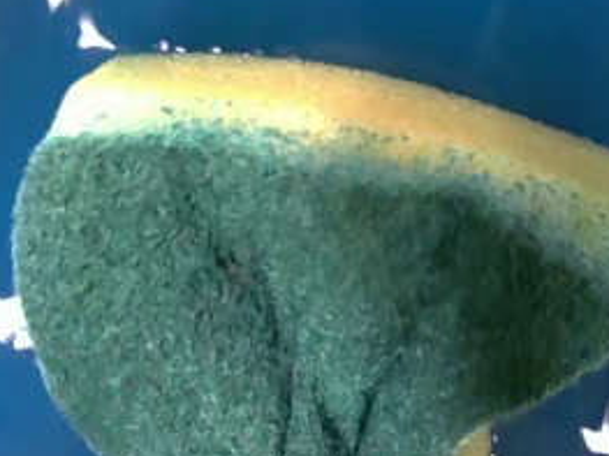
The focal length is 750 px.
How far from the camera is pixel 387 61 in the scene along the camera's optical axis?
3.86 inches

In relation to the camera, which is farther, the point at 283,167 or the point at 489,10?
the point at 489,10

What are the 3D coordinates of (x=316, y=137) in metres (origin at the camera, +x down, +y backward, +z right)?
(-0.009, -0.074, 0.001)

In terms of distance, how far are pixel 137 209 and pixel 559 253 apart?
0.140 ft

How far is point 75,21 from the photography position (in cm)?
9.8

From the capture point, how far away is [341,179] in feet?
0.243

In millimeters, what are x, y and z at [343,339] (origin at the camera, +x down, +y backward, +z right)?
(12, -78, 4)

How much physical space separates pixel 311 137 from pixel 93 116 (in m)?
0.022

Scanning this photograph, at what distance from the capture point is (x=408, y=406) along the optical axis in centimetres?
8.0

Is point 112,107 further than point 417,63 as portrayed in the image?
No

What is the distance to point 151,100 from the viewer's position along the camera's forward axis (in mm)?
76

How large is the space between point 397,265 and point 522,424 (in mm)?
51

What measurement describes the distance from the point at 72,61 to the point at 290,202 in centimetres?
4.3

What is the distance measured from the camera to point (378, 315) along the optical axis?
0.254 ft

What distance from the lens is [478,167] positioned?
7.4 centimetres

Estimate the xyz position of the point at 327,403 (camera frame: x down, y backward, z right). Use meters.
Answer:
(0.019, -0.080, 0.002)

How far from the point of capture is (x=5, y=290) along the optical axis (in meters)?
0.109

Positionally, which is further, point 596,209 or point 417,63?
point 417,63

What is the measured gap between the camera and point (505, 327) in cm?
7.7
